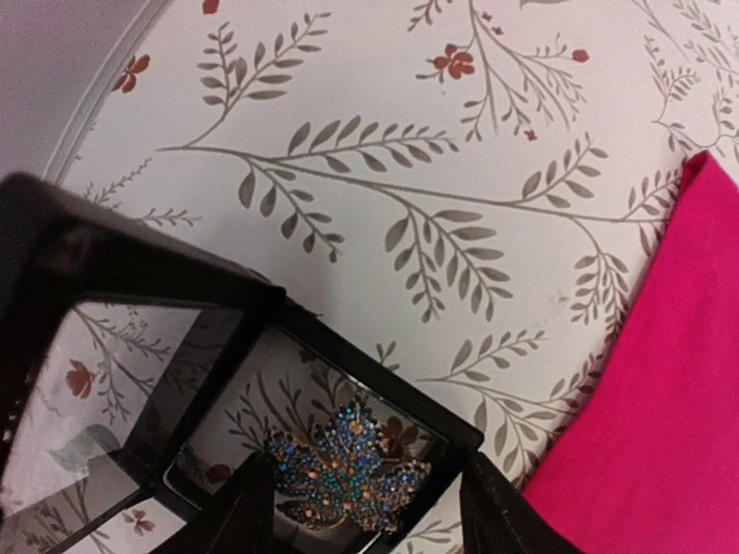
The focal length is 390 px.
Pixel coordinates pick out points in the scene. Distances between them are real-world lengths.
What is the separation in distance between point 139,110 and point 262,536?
0.127 m

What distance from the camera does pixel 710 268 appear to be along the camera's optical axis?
0.109m

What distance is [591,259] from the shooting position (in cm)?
10.7

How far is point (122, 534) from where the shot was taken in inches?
3.67

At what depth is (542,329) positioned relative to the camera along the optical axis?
0.344 feet

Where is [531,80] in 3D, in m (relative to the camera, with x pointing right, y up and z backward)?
(0.054, 0.063, -0.111)

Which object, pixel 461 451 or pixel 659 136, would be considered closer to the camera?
pixel 461 451

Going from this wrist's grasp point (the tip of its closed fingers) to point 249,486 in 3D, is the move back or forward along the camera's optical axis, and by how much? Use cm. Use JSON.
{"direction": "back", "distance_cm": 1.8}

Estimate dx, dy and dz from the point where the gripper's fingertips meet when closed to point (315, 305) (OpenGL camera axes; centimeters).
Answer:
(-1.3, 4.3, -0.8)

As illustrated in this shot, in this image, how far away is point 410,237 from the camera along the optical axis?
4.12 inches

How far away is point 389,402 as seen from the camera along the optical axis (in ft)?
0.303

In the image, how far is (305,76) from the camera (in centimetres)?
10.6

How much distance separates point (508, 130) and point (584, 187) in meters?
0.030

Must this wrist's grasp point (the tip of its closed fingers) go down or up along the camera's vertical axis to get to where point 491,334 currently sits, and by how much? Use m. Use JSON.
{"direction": "up", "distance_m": 0.035}

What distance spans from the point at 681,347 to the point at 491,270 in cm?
8.1

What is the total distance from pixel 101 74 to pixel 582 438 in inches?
7.81

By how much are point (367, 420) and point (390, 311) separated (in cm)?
2.9

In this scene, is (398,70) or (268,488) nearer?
(268,488)

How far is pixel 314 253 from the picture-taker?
0.337ft

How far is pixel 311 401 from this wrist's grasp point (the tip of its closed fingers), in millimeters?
24

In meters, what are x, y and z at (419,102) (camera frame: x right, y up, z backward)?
(0.016, 0.050, -0.108)

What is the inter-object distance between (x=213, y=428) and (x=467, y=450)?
0.068 m

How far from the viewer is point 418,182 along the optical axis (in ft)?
0.347

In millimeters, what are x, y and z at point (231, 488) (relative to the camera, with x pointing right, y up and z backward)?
(-29, -47, -73)
